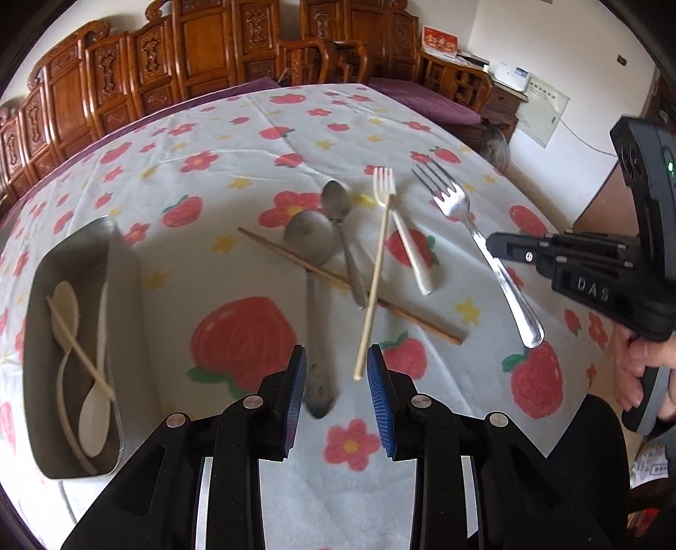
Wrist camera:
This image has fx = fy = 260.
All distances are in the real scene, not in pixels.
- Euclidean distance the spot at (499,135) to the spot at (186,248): 71.1 inches
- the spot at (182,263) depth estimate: 8.0 inches
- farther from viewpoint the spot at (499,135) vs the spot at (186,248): the spot at (499,135)
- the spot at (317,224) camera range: 8.4 inches
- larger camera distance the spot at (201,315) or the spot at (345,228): the spot at (345,228)
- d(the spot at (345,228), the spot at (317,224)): 1.4 inches
